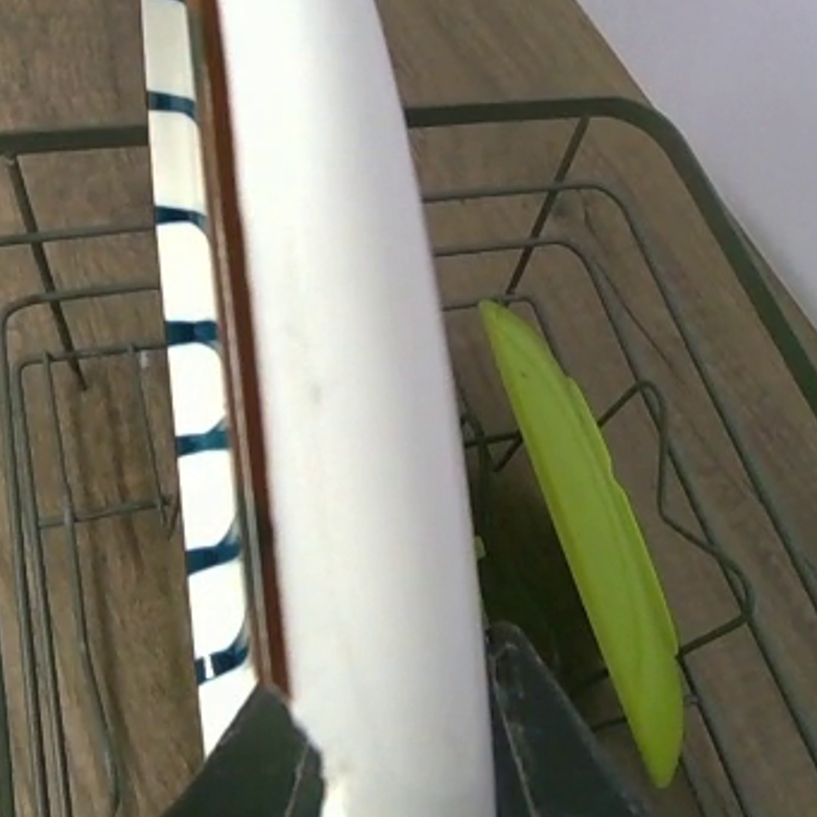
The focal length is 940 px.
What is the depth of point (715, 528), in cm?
38.1
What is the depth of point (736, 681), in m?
0.347
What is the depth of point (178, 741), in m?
0.298
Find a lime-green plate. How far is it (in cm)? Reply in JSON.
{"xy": [597, 530], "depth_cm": 22.4}
